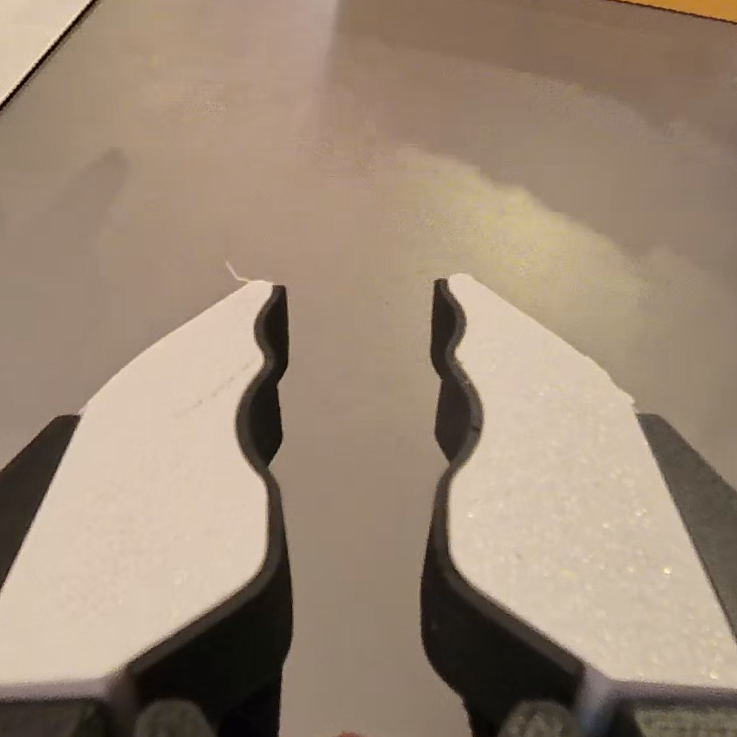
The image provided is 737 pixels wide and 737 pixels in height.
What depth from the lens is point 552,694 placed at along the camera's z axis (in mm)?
65

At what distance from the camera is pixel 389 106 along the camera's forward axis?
38.1 cm

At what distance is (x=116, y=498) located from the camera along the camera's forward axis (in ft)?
0.265

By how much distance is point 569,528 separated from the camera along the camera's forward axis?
0.078m

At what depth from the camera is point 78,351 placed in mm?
293

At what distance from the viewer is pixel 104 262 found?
0.315 meters

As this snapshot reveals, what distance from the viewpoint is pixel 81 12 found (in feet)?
1.294

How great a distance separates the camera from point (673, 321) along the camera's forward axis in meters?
0.326

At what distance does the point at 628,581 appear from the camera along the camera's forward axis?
7.2cm
